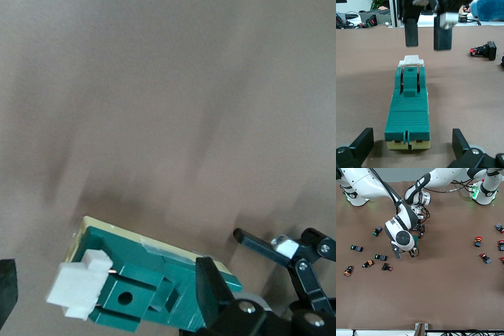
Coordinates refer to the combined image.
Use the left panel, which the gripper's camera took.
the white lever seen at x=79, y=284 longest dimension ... 39 mm
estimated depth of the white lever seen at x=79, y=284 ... 160 mm
